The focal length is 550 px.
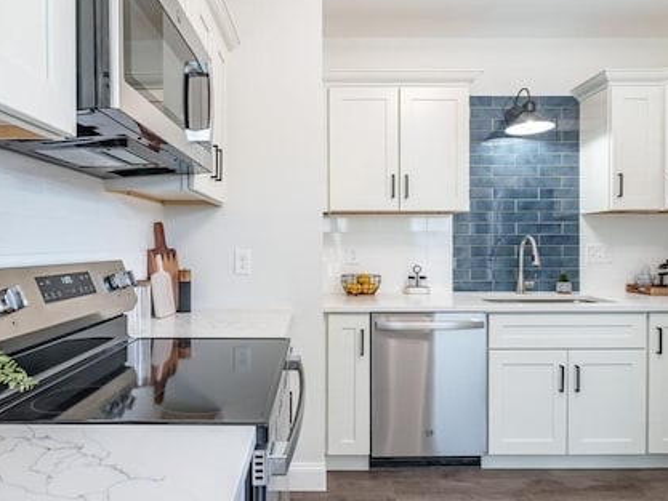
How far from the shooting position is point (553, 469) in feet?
9.68

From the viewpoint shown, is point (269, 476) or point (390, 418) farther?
point (390, 418)

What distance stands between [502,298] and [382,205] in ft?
2.97

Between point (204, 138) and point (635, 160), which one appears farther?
point (635, 160)

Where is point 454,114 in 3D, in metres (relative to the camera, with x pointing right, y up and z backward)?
(0.67, 0.77, -3.16)

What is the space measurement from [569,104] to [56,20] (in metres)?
3.33

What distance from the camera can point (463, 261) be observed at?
3482 millimetres

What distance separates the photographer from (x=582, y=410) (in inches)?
115

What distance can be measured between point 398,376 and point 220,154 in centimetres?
145

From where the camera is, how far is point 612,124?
3.19 metres

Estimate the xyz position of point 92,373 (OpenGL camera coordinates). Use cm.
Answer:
(-58, -29, -127)

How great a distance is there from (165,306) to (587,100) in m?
2.77

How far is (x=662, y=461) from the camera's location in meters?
3.01

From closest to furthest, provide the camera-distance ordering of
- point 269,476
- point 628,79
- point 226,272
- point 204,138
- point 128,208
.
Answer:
point 269,476, point 204,138, point 128,208, point 226,272, point 628,79

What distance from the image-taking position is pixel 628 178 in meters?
3.20

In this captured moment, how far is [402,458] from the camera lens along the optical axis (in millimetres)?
2888

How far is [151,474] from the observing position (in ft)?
2.24

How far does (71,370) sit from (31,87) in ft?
2.48

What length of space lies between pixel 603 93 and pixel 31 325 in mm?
3200

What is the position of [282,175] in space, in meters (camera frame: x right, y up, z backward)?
(-0.24, 0.35, -2.54)

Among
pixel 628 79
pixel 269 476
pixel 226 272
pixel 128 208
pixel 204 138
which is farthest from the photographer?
pixel 628 79

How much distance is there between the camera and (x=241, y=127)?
2535 millimetres

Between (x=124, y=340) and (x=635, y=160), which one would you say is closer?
(x=124, y=340)
